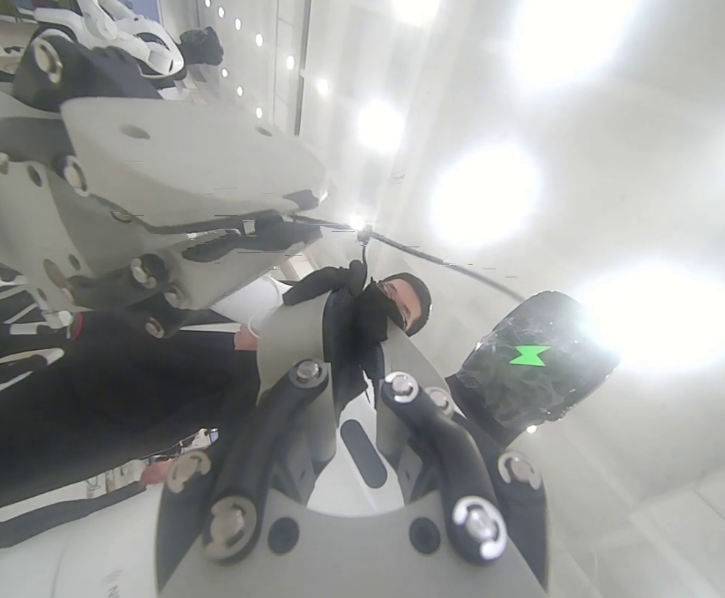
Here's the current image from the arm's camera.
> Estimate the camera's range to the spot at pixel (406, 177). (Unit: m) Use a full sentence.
From the viewpoint of this photo, the spot at pixel (406, 177) is 4.574 m away.
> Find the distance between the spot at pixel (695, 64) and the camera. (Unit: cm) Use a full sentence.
Relative to the camera, the spot at pixel (695, 64) sits at a depth of 235.8 cm.
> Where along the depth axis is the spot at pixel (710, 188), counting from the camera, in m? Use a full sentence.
The camera sees the spot at pixel (710, 188) at a depth of 2.422 m.
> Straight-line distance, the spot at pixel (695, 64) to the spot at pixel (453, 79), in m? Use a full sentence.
Taking depth into account, the spot at pixel (695, 64) and the spot at pixel (453, 79) are 2.125 m apart.
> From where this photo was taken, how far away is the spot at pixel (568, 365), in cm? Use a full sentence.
From the viewpoint of this photo, the spot at pixel (568, 365) is 45.9 cm away.
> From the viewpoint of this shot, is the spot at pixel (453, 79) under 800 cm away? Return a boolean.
true
